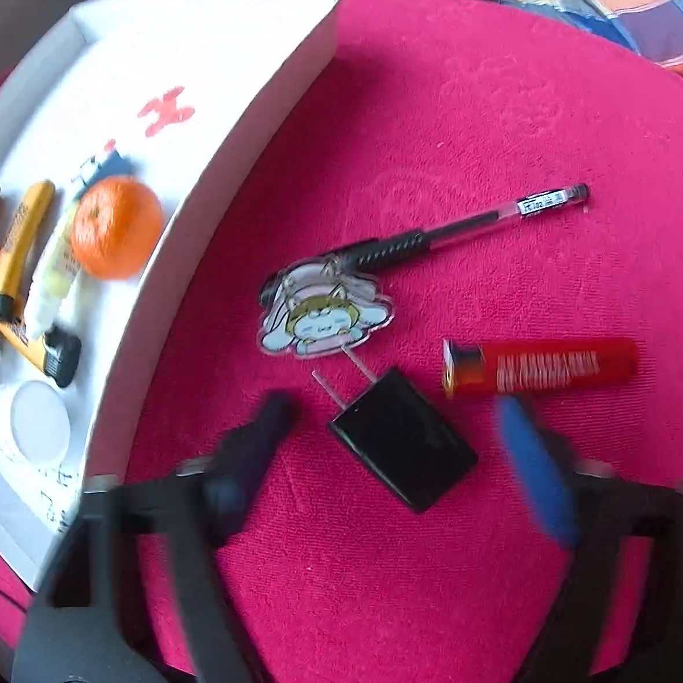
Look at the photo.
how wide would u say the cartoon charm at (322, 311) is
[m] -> 0.032 m.
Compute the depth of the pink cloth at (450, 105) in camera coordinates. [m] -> 0.148 m.
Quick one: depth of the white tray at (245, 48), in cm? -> 14.5 cm.
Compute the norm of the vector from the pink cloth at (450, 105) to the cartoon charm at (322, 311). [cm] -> 11.7 cm.
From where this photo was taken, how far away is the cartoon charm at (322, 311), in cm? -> 10.7 cm.
